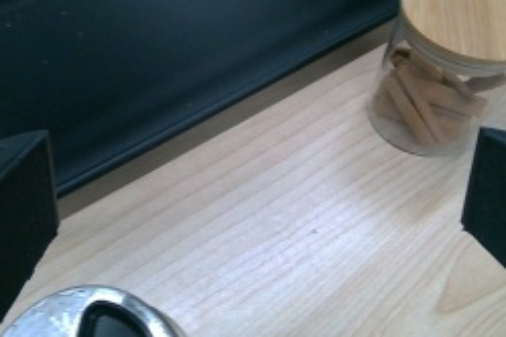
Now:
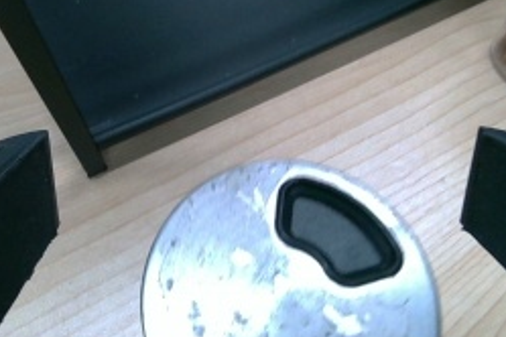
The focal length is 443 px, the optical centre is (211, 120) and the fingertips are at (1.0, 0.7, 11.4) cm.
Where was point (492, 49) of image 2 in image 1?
[368, 102]
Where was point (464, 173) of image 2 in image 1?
[333, 223]
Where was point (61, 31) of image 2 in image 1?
out of view
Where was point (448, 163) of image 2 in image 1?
[320, 215]
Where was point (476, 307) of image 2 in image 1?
out of view
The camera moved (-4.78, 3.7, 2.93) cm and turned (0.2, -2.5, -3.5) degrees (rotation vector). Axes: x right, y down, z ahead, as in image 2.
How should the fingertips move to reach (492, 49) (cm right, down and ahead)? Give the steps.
Match in image 1: (368, 102)
Lens distortion: small
Corrected for the turn = (368, 102) rotated by (-0.2, 2.5, 3.5) degrees = (391, 114)
Disparity in x = 391 - 492 = -101 px
Pixels from centre = 391 - 211 = 180 px
Depth = (focal length · move right - pixels from centre · move ahead) / disparity = (443 · (-4.78) - 180 · 2.93) / (-101) = (-2117.54 - 527.4) / (-101) = -2644.94 / (-101) = 26.2 cm
Right of the camera ≈ 16.8 cm
Down from the camera ≈ -4.2 cm
From the fingertips = (right, down, depth) - fingertips = (16.8, -4.2, 26.2) - (1.0, 0.7, 11.4) = (15.8, -4.9, 14.8) cm
Would the fingertips close on that exact spot? no
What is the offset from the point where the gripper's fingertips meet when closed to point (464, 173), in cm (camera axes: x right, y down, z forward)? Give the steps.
Match in image 1: (333, 223)
Lens distortion: small
Corrected for the turn = (333, 223) rotated by (-0.2, 2.5, 3.5) degrees = (347, 234)
Disparity in x = 347 - 464 = -117 px
Pixels from centre = 347 - 211 = 136 px
Depth = (focal length · move right - pixels from centre · move ahead) / disparity = (443 · (-4.78) - 136 · 2.93) / (-117) = (-2117.54 - 398.48) / (-117) = -2516.02 / (-117) = 21.5 cm
Right of the camera = (x - centre x) · depth / focal length = (464 - 211) · 21.5 / 443 = 12.3 cm
Down from the camera = (y - centre y) · depth / focal length = (173 - 120) · 21.5 / 443 = 2.6 cm
From the fingertips = (right, down, depth) - fingertips = (12.3, 2.6, 21.5) - (1.0, 0.7, 11.4) = (11.3, 1.9, 10.1) cm
Would the fingertips close on that exact spot? no
